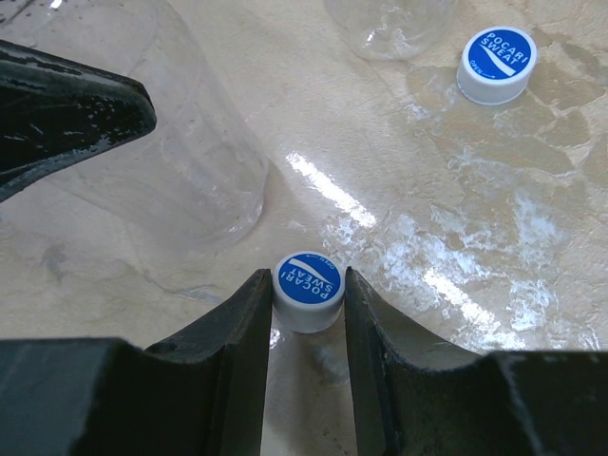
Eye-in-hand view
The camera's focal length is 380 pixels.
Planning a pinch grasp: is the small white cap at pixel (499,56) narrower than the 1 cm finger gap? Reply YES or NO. NO.
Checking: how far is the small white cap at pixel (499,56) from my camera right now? 15.6 cm.
